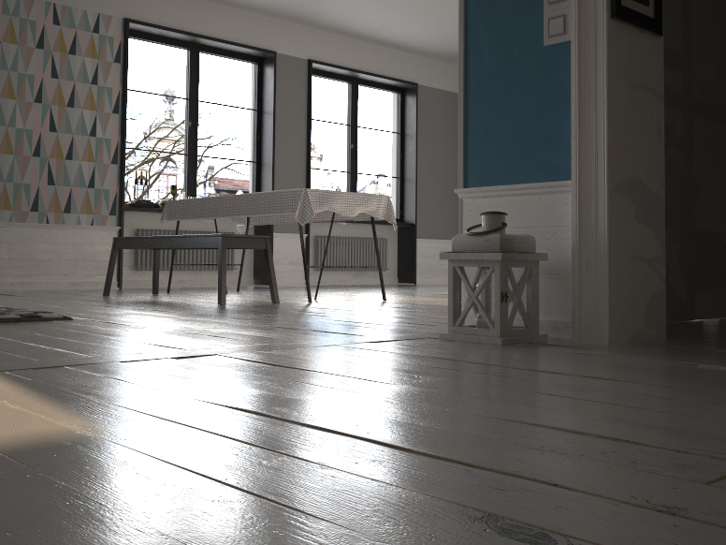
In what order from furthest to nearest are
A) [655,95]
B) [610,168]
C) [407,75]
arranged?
1. [407,75]
2. [655,95]
3. [610,168]

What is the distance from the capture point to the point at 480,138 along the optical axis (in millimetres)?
3398

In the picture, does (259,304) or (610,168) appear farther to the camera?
(259,304)

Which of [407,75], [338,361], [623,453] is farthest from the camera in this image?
[407,75]

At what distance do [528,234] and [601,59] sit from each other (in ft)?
2.34

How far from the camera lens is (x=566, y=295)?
3101mm

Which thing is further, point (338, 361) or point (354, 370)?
point (338, 361)

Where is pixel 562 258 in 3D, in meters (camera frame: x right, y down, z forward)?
(0.75, -0.05, 3.11)

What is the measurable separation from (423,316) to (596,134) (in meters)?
1.66

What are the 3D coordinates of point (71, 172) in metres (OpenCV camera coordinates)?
(-2.69, -0.92, 7.59)

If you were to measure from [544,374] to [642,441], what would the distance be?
84 cm

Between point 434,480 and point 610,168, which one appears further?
point 610,168

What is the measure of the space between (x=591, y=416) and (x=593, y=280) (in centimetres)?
150

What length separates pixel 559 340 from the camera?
10.2ft

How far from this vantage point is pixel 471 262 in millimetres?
3013

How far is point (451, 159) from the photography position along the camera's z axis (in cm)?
1119

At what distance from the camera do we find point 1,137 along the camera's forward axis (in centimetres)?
714

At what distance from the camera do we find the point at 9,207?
23.7 ft

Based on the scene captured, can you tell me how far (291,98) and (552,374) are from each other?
758 centimetres

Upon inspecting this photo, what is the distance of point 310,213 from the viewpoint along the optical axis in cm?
558

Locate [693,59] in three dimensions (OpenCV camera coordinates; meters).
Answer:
(1.76, -1.13, 4.35)

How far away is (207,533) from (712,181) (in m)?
4.23

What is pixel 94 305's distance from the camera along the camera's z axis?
5.10 metres
